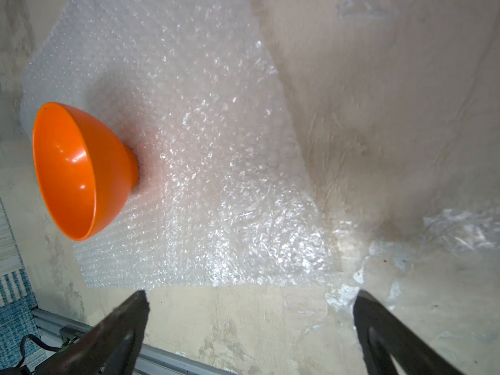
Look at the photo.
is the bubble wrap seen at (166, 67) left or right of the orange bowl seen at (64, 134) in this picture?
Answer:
Right
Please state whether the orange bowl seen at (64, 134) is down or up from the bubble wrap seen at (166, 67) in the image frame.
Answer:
Down
